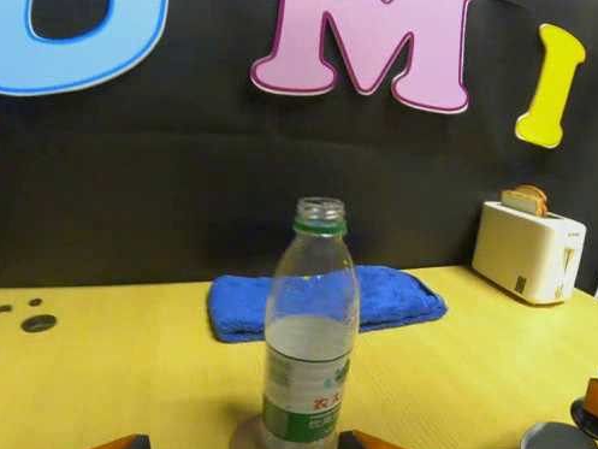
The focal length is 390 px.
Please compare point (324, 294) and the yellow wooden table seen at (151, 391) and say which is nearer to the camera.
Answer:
Point (324, 294).
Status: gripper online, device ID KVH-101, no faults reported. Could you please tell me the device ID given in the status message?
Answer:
The device ID is KVH-101.
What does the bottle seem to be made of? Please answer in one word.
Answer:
Plastic
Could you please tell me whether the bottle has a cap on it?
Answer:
No, it doesn't.
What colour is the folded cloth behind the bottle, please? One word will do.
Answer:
Blue
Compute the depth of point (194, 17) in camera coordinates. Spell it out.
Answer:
Forty-two centimetres.
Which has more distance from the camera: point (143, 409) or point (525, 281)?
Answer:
Point (525, 281).
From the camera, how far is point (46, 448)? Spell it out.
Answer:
Twenty-four centimetres.
